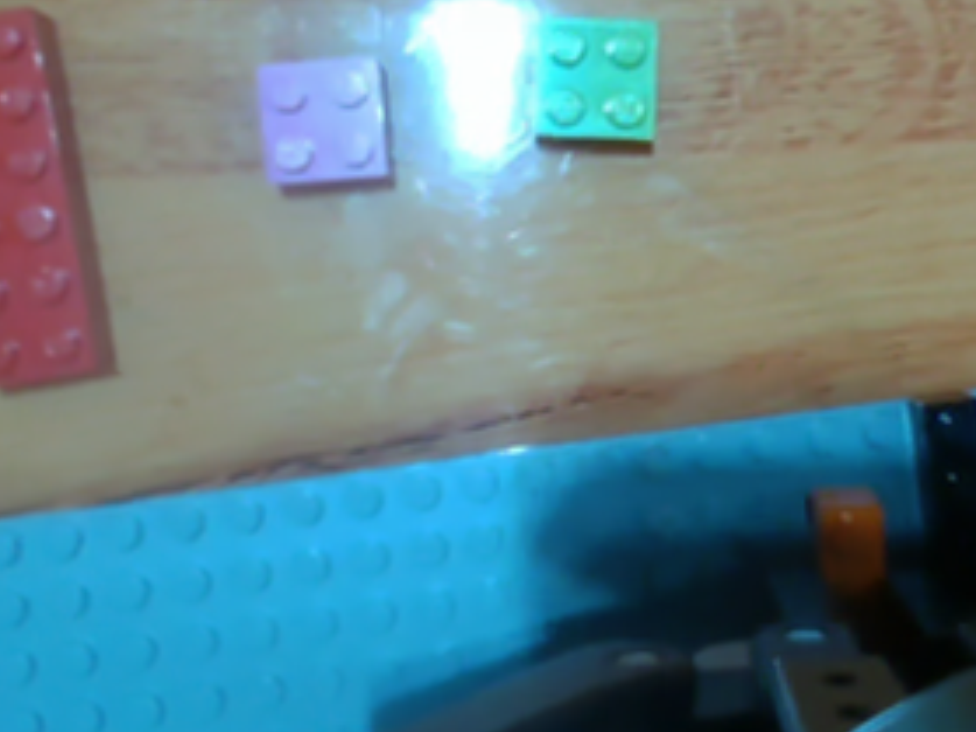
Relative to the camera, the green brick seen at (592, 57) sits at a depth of 21 cm.
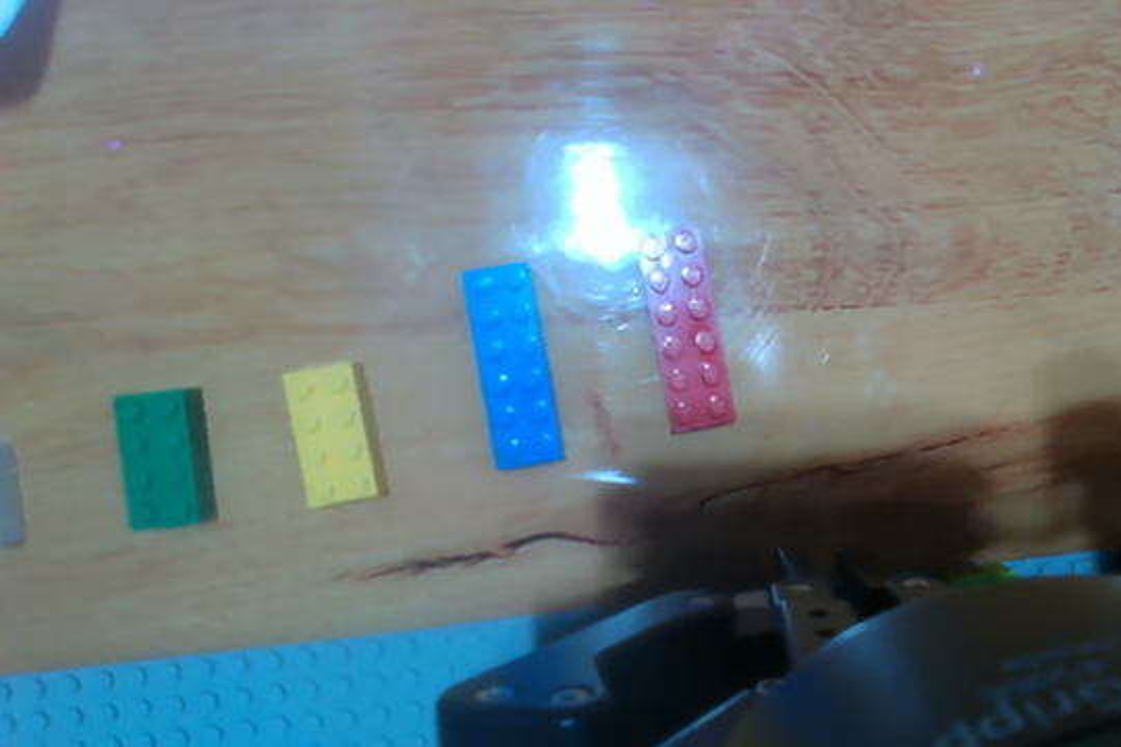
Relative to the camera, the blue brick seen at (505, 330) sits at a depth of 22 cm.
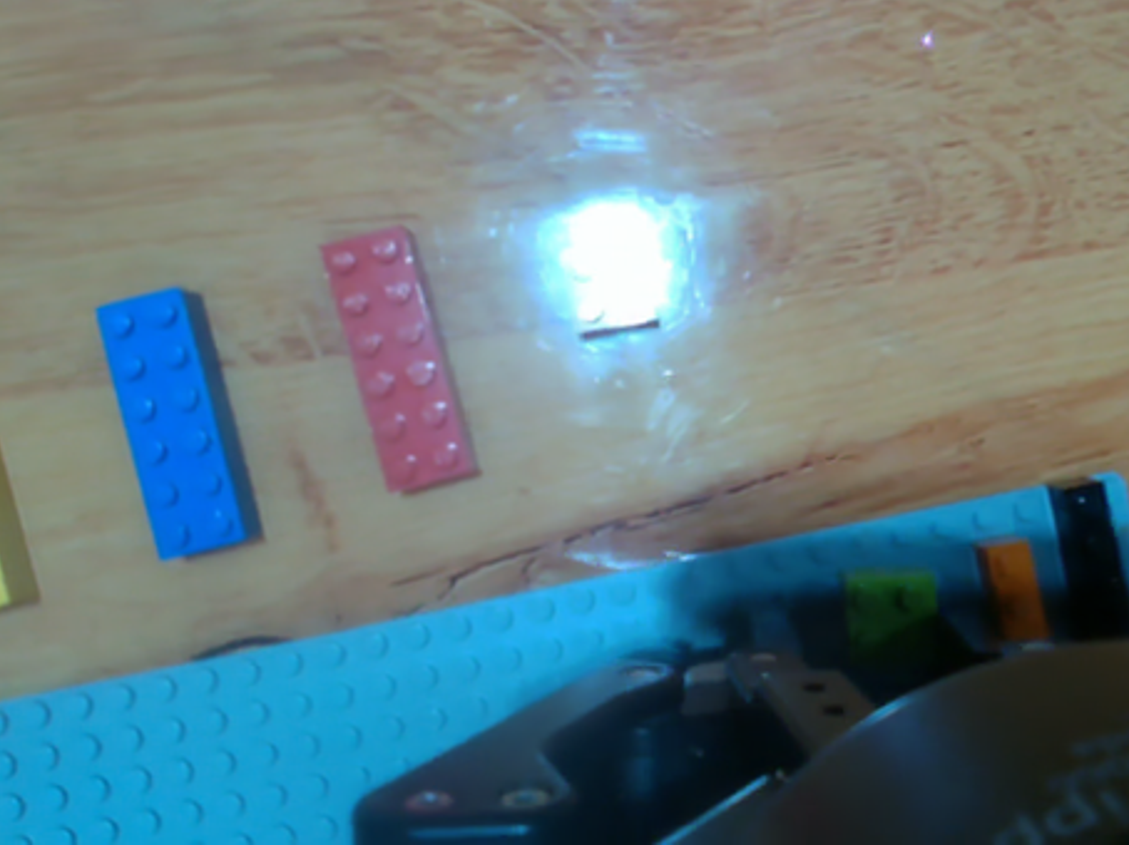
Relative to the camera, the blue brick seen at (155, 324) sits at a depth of 21 cm.
